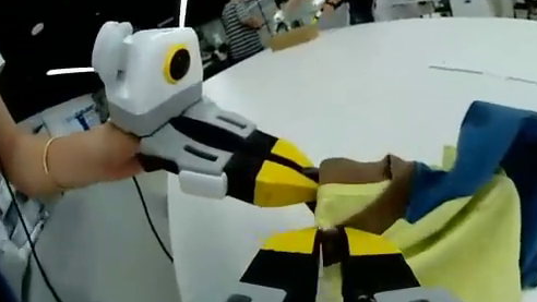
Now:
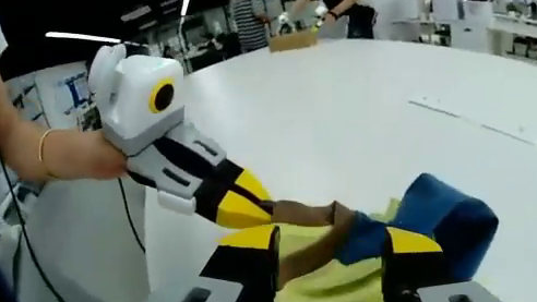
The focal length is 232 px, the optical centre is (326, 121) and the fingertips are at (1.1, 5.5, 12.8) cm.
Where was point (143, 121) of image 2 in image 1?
[157, 94]
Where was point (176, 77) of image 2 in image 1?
[191, 44]
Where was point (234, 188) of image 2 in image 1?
[270, 157]
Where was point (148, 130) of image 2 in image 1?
[164, 104]
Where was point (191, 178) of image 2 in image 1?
[219, 152]
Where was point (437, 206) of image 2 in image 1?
[499, 131]
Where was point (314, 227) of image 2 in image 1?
[370, 184]
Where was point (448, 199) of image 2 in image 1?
[510, 119]
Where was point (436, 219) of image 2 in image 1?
[501, 148]
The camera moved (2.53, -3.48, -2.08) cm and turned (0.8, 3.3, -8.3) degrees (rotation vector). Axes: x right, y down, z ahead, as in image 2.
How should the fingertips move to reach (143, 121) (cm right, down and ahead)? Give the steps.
In image 1: (157, 94)
Lens distortion: too large to triangulate
Depth by eye ≈ 13.4 cm
Right of the camera ≈ -13.7 cm
Down from the camera ≈ 0.0 cm
Offset = (right, down, depth) - fingertips = (-13.7, 0.0, 13.4) - (1.1, 5.5, 12.8) = (-14.8, -5.5, 0.6) cm
Would closing now pinch that exact spot? no
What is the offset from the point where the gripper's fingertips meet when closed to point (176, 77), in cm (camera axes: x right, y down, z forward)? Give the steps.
In image 1: (191, 44)
Lens distortion: too large to triangulate
Depth by eye ≈ 15.5 cm
Right of the camera ≈ -12.0 cm
Down from the camera ≈ -3.5 cm
Offset = (right, down, depth) - fingertips = (-12.0, -3.5, 15.5) - (1.1, 5.5, 12.8) = (-13.1, -9.0, 2.7) cm
Would closing now pinch that exact spot? no
